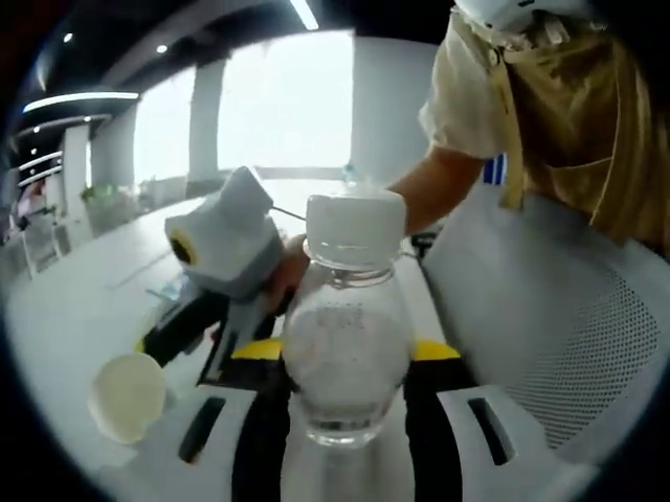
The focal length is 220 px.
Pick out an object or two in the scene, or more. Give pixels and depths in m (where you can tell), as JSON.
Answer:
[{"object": "clear plastic bottle", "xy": [343, 356]}, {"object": "white cap", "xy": [354, 228], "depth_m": 0.069}, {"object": "cup", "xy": [128, 395]}]

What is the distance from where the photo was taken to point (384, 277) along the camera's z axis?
7.8 cm

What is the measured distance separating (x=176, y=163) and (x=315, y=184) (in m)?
2.616

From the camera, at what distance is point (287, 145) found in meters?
2.320

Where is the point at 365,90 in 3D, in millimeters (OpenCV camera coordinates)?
(243, -1693, 1989)

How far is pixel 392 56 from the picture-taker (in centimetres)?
178.2

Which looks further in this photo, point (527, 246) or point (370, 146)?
point (370, 146)

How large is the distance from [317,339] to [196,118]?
11.565 feet

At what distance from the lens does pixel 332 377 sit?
7.2cm

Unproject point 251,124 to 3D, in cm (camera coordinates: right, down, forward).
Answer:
(-112.1, -147.3, 226.0)

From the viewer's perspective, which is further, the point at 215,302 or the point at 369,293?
the point at 215,302

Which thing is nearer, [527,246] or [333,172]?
[527,246]

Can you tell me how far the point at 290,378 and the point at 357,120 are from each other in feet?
8.177

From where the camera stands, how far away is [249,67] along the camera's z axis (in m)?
1.979

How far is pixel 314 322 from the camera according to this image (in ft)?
0.246

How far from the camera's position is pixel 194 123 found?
228.1 cm

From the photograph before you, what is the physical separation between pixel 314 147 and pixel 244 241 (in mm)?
2442

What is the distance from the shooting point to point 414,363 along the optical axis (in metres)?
0.083
